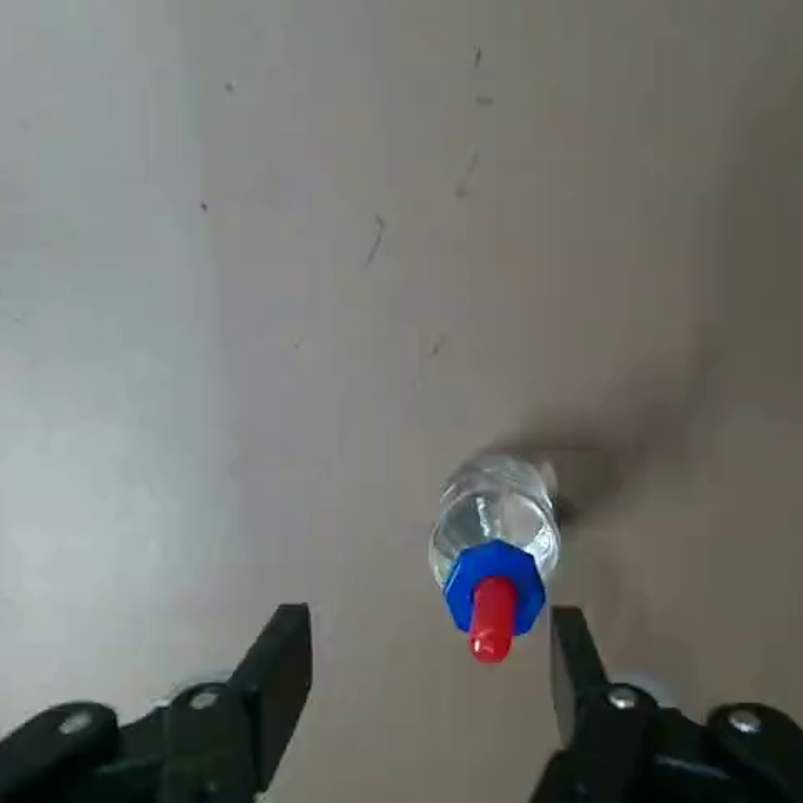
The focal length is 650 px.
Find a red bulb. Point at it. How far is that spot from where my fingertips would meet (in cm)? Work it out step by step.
Where the fingertips would meet: pixel (433, 631), depth: about 15.6 cm
Red bulb: pixel (494, 619), depth: about 21.1 cm
Ahead = object depth - fingertip depth = 21.1 - 15.6 = 5.5 cm
Right of the fingertips: about 1.7 cm
Down from the fingertips: about 1.6 cm
Straight-line distance = sqrt(ahead^2 + right^2 + down^2) = sqrt(5.5^2 + 1.7^2 + 1.6^2) = 6.0 cm
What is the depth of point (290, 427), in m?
0.328
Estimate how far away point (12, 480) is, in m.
0.337
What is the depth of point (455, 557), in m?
0.241
